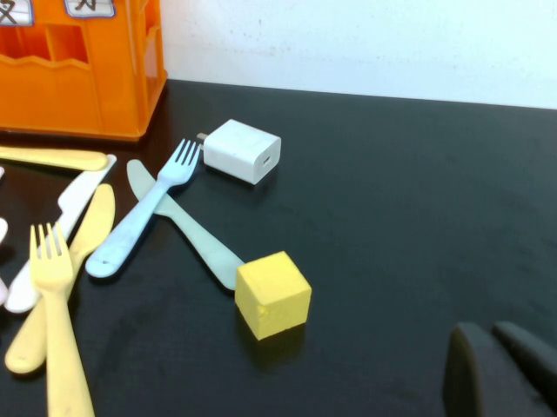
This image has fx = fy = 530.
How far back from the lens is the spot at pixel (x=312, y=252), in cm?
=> 38.4cm
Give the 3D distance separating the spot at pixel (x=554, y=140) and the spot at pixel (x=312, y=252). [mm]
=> 301mm
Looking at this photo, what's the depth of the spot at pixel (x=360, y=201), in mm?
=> 432mm
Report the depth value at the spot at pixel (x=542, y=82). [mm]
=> 550mm
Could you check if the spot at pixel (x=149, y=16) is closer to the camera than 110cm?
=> yes
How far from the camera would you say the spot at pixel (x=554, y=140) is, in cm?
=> 52.3cm
